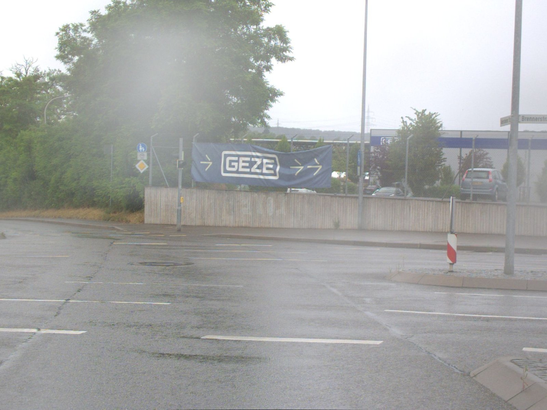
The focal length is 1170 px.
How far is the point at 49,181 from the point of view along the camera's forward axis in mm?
74553

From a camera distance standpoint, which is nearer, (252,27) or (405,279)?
(405,279)

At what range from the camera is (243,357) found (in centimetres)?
1055

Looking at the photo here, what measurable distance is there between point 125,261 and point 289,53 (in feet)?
90.6

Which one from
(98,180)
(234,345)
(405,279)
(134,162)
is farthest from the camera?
(98,180)

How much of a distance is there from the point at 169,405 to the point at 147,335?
154 inches

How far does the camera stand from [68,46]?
5817 centimetres

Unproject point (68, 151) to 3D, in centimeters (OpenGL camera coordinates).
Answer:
(-1261, 330, -7205)

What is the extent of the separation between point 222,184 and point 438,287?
97.9 ft

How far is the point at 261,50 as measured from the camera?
51.0 meters

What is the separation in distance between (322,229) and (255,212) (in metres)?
3.93

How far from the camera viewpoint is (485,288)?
1865 cm

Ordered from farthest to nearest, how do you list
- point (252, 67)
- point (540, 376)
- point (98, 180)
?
point (98, 180)
point (252, 67)
point (540, 376)

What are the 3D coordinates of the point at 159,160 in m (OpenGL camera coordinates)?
(-4.64, 1.78, -47.43)

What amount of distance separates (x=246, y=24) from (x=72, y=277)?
3020 cm

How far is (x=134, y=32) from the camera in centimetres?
4955

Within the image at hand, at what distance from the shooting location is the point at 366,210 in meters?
39.8

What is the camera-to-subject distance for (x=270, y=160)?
141ft

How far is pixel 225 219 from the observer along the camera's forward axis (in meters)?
44.4

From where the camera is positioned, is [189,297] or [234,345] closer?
[234,345]

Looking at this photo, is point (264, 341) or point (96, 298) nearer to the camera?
point (264, 341)

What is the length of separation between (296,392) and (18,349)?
3397mm

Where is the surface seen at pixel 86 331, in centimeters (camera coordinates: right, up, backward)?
(-201, -135, -1255)
